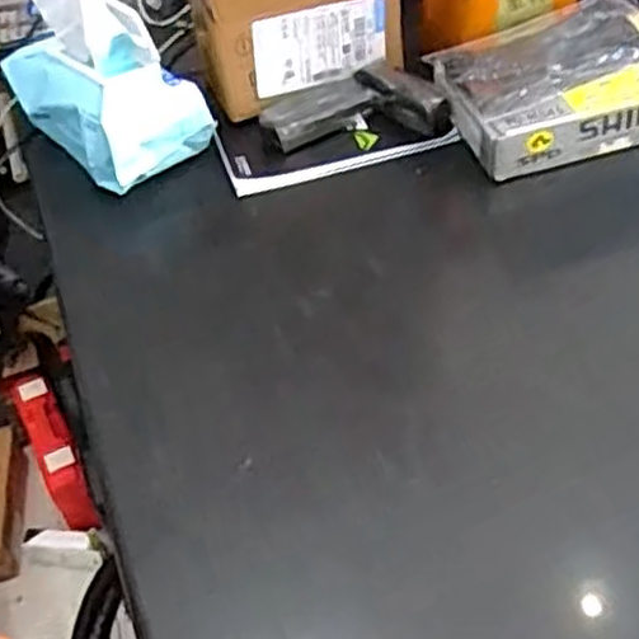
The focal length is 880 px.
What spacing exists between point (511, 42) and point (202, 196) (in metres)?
0.312

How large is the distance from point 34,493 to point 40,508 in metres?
0.034

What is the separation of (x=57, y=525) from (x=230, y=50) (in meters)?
0.993

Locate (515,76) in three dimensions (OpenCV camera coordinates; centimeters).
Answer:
(16.9, -21.1, 75.9)

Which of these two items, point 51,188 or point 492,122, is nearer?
point 492,122

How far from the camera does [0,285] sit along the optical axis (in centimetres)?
145.4

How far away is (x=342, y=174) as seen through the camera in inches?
31.20

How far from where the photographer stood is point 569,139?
76.7cm

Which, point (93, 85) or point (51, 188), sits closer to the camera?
point (93, 85)

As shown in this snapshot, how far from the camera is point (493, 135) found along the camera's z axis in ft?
2.456

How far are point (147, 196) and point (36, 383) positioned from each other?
827mm

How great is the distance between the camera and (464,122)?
774 millimetres

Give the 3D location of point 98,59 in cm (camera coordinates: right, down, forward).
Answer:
(-19.2, -22.7, 74.4)

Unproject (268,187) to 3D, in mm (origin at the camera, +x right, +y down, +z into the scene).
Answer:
(-46, -119, 785)

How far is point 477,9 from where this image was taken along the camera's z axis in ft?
2.670

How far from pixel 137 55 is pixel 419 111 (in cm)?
26.1

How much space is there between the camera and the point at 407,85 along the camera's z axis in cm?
81.4

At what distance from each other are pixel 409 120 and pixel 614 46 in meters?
0.191

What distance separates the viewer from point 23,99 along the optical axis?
0.812 m

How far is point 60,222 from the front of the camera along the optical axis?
816 mm
